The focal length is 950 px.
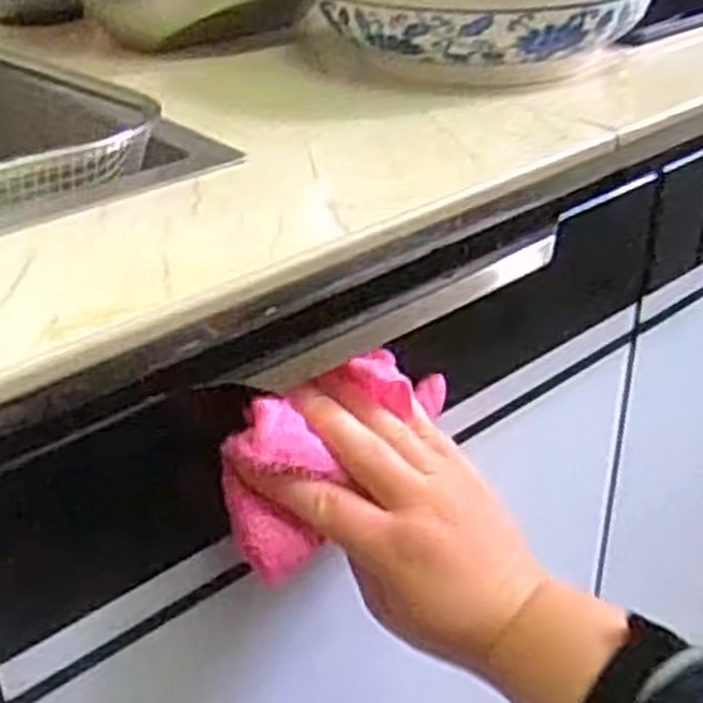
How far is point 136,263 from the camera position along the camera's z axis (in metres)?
0.386

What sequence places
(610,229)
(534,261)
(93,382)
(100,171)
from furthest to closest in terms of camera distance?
1. (610,229)
2. (534,261)
3. (100,171)
4. (93,382)

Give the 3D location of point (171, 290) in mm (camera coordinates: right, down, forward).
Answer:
(-69, -24, 367)

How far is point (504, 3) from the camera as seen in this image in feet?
1.726

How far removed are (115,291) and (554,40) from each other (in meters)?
0.321

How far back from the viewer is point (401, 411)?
1.472 ft

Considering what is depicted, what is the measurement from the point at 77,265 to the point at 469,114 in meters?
0.257

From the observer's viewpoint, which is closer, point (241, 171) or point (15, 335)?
point (15, 335)

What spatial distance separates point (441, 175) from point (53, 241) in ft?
0.599

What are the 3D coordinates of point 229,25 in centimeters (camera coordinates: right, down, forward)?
(-8.8, -23.6, 68.0)

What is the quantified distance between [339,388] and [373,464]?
39 mm

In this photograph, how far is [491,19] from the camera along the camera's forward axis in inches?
21.03

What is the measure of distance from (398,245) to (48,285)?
0.160 meters

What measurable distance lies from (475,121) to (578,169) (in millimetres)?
63

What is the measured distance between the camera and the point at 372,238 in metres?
0.423

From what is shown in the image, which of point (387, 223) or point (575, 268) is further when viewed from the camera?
point (575, 268)

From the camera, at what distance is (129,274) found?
0.379 meters

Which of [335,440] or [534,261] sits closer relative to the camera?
[335,440]

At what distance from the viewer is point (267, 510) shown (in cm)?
41.4

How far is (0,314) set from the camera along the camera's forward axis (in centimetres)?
35.3

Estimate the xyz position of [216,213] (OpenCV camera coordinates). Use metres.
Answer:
(-0.061, -0.063, 0.428)

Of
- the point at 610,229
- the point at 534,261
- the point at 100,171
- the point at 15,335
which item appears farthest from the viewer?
the point at 610,229

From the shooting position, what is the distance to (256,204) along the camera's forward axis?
435 mm
